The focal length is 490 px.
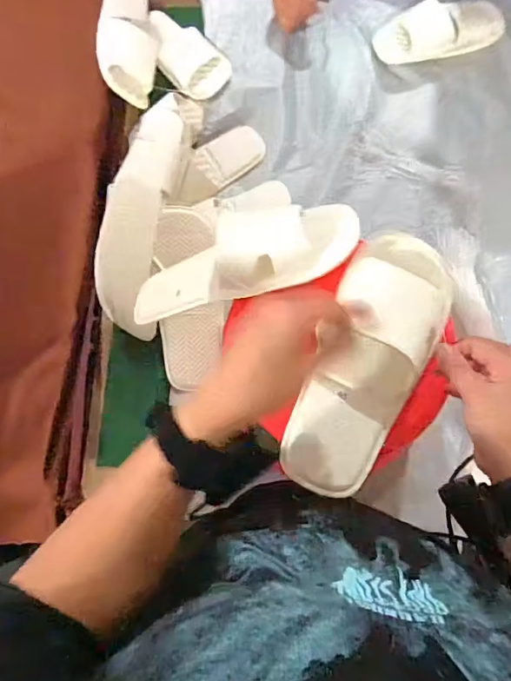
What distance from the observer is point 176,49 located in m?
0.886

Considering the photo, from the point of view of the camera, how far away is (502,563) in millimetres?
400

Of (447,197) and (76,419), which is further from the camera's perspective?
(447,197)

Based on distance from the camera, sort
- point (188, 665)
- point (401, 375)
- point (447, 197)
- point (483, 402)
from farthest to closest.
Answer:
point (447, 197) → point (401, 375) → point (483, 402) → point (188, 665)

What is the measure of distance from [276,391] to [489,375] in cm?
20.2

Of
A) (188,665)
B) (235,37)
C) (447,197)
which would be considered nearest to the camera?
(188,665)

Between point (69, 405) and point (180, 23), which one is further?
point (180, 23)

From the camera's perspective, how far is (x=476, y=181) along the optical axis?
907 mm

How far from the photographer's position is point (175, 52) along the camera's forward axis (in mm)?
882

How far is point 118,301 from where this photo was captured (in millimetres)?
720

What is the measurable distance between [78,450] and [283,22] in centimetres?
80.2

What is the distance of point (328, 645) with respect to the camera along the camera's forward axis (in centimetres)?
21.9

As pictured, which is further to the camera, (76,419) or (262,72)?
(262,72)

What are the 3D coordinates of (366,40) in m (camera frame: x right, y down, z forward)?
(0.203, -0.551, 0.907)

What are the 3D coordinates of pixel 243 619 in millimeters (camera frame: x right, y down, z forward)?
(-5, 128, 227)

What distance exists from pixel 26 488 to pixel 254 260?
422 millimetres

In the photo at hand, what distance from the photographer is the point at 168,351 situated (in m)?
0.767

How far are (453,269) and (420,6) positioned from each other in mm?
517

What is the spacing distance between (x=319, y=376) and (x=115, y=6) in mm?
752

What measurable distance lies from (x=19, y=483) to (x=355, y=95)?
824 millimetres

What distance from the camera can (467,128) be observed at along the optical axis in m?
0.936

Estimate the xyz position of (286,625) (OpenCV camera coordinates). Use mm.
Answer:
(14, 130, 225)

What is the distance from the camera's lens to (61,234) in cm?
77.9
